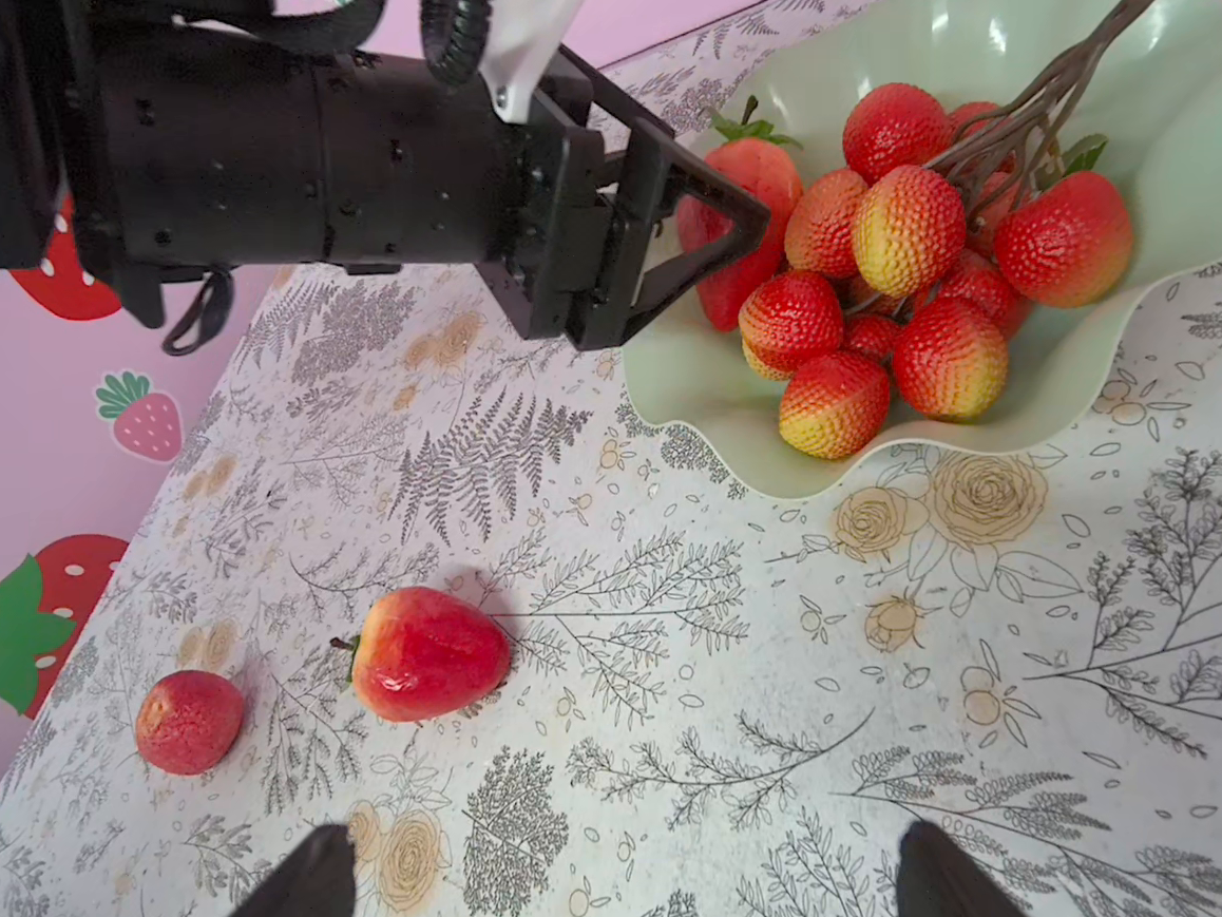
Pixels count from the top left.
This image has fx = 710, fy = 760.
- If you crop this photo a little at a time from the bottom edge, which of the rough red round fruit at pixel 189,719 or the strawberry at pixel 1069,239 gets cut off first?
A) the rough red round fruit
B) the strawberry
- A)
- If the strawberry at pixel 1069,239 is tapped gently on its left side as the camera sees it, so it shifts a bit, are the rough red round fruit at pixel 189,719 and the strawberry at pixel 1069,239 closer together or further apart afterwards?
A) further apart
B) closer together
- A)
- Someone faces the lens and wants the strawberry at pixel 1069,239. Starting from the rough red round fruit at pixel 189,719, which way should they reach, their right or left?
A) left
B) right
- A)
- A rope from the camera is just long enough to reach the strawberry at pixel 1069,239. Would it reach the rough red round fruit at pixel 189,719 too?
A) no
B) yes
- A)
